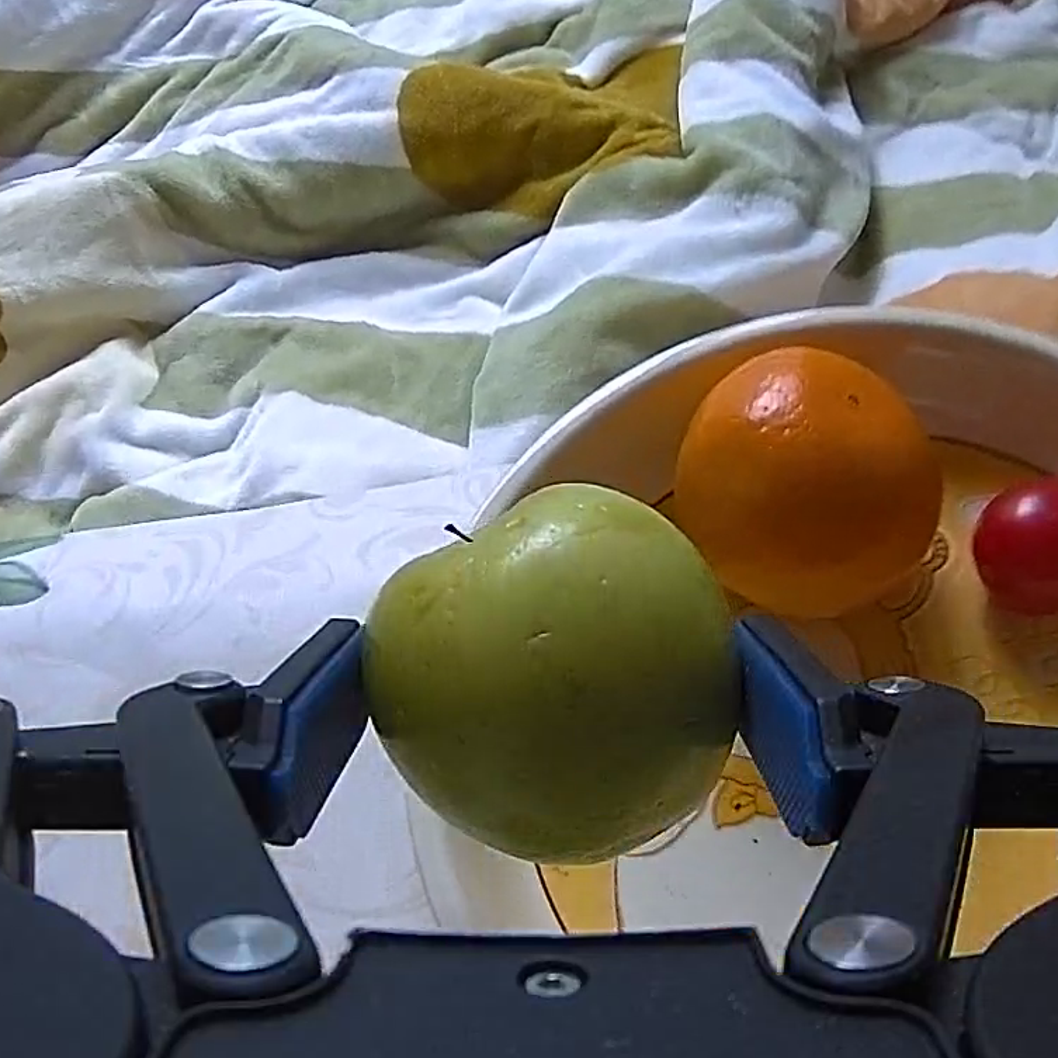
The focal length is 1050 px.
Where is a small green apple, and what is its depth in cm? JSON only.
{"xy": [548, 666], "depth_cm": 11.8}
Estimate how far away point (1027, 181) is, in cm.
58.7
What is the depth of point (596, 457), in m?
0.235
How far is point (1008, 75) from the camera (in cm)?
65.9
